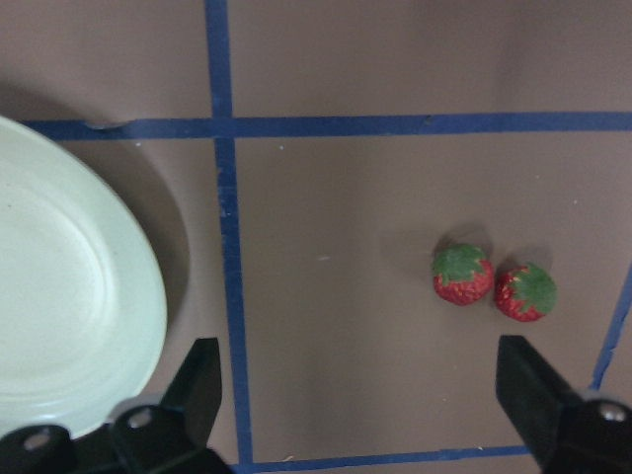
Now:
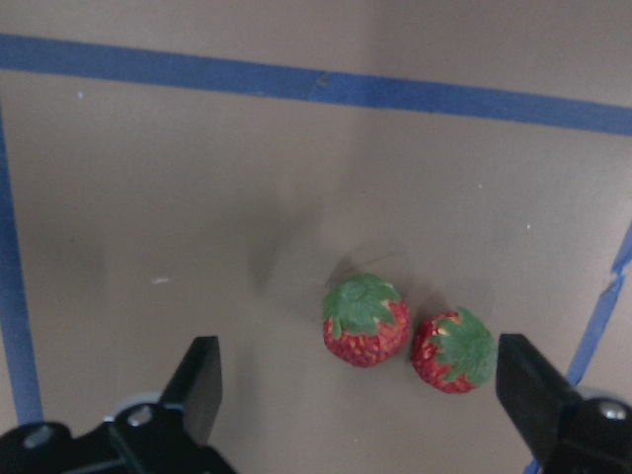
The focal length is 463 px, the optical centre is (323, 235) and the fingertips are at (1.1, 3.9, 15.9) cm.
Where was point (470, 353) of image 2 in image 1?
[537, 291]
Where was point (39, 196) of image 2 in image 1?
[253, 210]
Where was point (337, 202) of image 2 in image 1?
[438, 198]
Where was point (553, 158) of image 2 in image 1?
[590, 153]
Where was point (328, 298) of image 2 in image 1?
[436, 261]
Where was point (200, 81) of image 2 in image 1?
[350, 131]
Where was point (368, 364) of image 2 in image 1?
[467, 302]
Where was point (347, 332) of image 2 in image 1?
[452, 281]
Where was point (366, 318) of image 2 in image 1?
[466, 271]
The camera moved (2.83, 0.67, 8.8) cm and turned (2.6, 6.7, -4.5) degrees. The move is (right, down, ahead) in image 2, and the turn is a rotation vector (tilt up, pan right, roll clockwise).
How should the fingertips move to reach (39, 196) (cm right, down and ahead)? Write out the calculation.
Same point in image 1: (253, 210)
Lens distortion: small
Corrected for the turn = (253, 210) rotated by (-2.6, -6.7, 4.5) degrees = (198, 223)
Disparity in x = 198 - 39 = 159 px
Pixels from centre = 198 - 323 = -125 px
Depth = (focal length · move right - pixels from centre · move ahead) / disparity = (463 · 2.83 - (-125) · 8.8) / 159 = (1310.29 - (-1100)) / 159 = 2410.29 / 159 = 15.2 cm
Right of the camera = (x - centre x) · depth / focal length = (39 - 323) · 15.2 / 463 = -9.3 cm
Down from the camera = (y - centre y) · depth / focal length = (196 - 235) · 15.2 / 463 = -1.3 cm
Offset = (right, down, depth) - fingertips = (-9.3, -1.3, 15.2) - (1.1, 3.9, 15.9) = (-10.4, -5.2, -0.7) cm
Between the fingers? no
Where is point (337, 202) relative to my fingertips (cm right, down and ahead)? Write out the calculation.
Same point in image 1: (438, 198)
Lens distortion: small
Corrected for the turn = (438, 198) rotated by (-2.6, -6.7, 4.5) degrees = (383, 226)
Disparity in x = 383 - 337 = 46 px
Pixels from centre = 383 - 323 = 60 px
Depth = (focal length · move right - pixels from centre · move ahead) / disparity = (463 · 2.83 - 60 · 8.8) / 46 = (1310.29 - 528) / 46 = 782.29 / 46 = 17.0 cm
Right of the camera = (x - centre x) · depth / focal length = (337 - 323) · 17.0 / 463 = 0.5 cm
Down from the camera = (y - centre y) · depth / focal length = (202 - 235) · 17.0 / 463 = -1.2 cm
Offset = (right, down, depth) - fingertips = (0.5, -1.2, 17.0) - (1.1, 3.9, 15.9) = (-0.6, -5.1, 1.1) cm
Between the fingers? no
